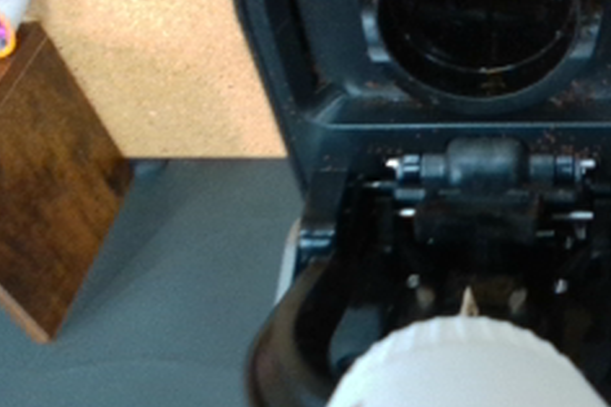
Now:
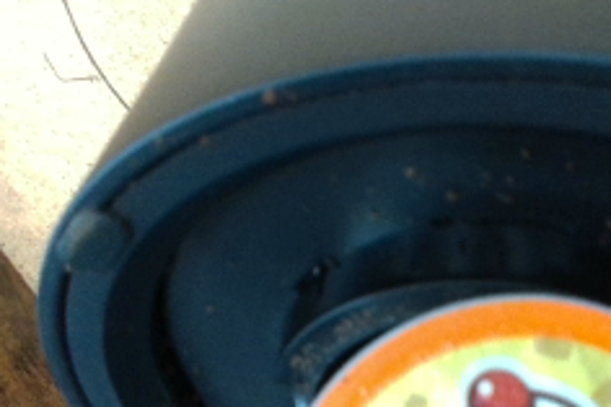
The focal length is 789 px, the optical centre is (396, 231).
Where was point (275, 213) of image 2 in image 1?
out of view
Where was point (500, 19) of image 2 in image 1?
out of view
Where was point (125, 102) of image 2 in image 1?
out of view
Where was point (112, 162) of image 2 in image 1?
out of view
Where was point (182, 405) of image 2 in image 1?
[295, 25]
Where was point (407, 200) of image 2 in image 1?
out of view
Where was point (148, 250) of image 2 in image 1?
out of view
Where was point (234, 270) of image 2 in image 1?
out of view
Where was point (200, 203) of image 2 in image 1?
out of view
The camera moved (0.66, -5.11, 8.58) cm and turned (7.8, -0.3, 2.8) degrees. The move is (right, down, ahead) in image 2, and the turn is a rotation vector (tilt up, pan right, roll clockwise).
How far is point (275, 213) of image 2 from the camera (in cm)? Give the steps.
Same point in image 1: out of view, so can't triangulate
Depth by eye ~ 9.6 cm
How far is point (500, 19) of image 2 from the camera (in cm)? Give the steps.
Same point in image 1: out of view, so can't triangulate
Depth by eye ~ 7.1 cm
